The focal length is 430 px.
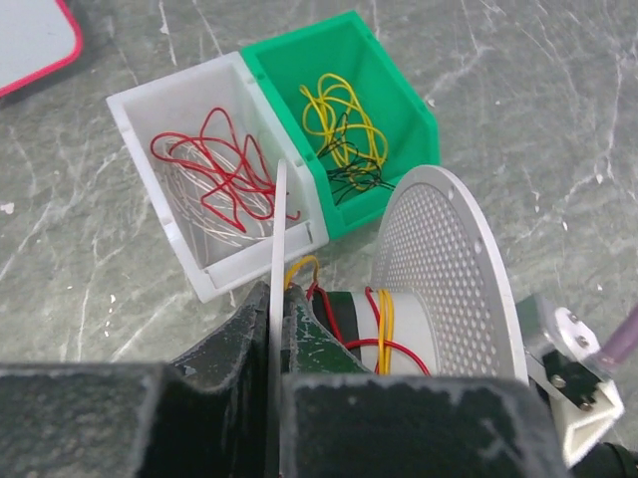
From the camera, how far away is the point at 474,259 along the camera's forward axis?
0.480 ft

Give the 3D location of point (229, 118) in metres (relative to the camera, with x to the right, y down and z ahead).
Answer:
(-0.088, -0.119, 0.421)

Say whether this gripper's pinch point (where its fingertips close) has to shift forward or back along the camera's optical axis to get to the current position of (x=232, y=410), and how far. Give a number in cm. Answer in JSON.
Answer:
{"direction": "back", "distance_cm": 9.7}

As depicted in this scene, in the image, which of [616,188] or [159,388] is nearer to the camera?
[159,388]

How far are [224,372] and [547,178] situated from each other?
0.47 meters

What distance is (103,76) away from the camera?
1.456 ft

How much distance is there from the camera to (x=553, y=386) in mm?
207

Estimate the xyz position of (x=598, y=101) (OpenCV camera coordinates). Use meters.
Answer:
(0.321, -0.159, 0.507)

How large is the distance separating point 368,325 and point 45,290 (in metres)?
0.32

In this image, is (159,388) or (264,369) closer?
(159,388)

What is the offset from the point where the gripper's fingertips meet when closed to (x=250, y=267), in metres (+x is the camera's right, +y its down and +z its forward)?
(-0.043, 0.005, 0.204)

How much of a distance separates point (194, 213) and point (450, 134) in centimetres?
28.0

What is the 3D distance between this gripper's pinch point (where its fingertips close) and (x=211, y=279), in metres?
0.21

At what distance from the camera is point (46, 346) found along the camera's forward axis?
0.35 m

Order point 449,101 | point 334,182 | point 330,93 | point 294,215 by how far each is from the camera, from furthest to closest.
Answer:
point 449,101, point 330,93, point 334,182, point 294,215

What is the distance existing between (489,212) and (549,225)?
6.2cm

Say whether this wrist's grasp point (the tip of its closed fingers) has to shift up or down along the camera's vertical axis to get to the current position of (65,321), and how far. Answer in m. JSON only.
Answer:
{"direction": "down", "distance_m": 0.052}

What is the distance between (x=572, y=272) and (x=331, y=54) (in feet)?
1.04

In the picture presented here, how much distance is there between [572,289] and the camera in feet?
1.38

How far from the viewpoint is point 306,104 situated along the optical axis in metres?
0.45

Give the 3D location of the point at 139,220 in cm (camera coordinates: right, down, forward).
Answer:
(-16.8, -1.7, 39.4)

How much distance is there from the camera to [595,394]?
20.5 cm

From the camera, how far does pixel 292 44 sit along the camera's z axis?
1.276 ft

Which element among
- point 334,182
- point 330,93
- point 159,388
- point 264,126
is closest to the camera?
point 159,388

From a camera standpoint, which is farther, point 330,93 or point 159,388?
point 330,93

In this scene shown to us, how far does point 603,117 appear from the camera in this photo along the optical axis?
499mm

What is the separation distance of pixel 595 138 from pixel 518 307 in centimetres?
34.6
